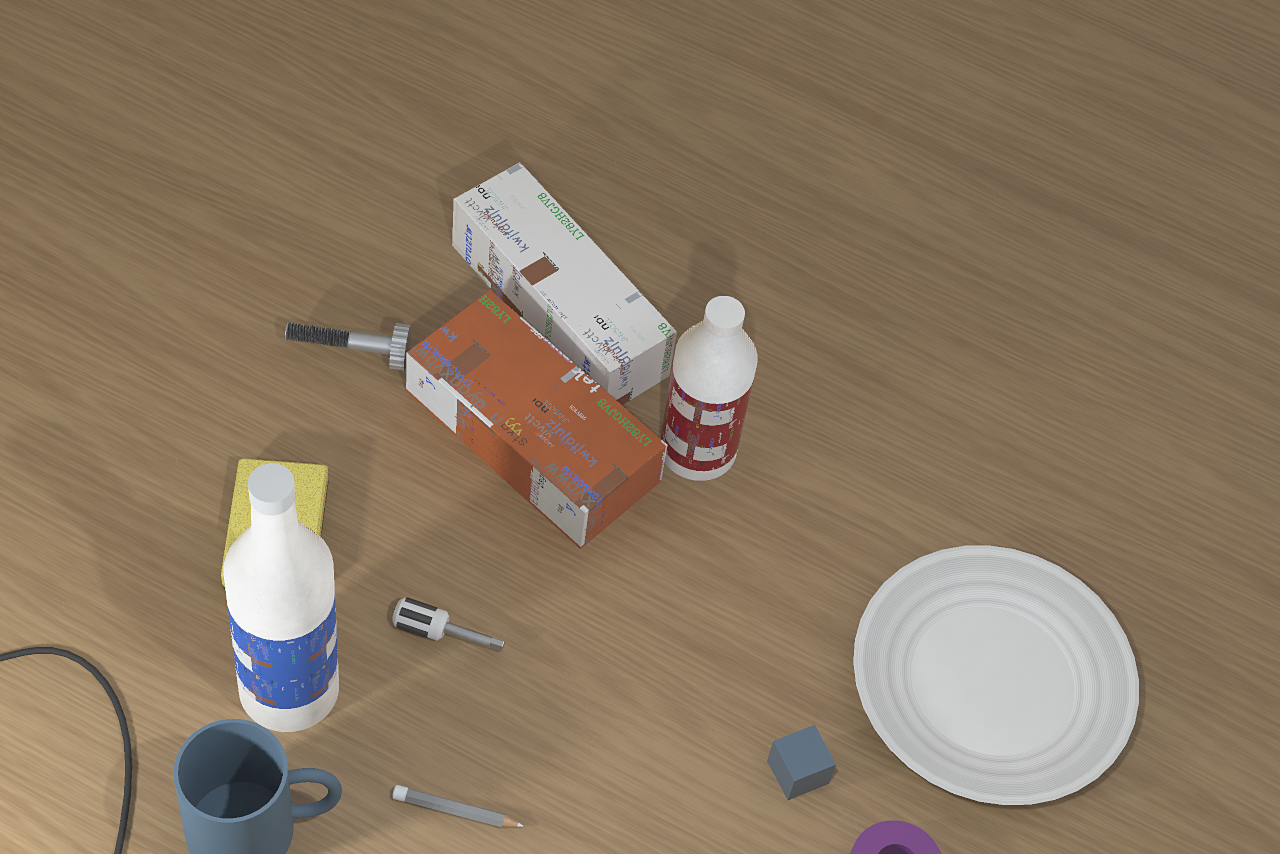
Does the bottle @ x=282, y=610 appear closer to the camera than the box @ x=562, y=283 in this picture?

Yes

Let me know the depth of the screwdriver @ x=436, y=624. Measure in meters.

Approx. 1.82 m

Checking: how far is the mug @ x=240, y=786 from my camera right now, in meters?

Approx. 1.76 m

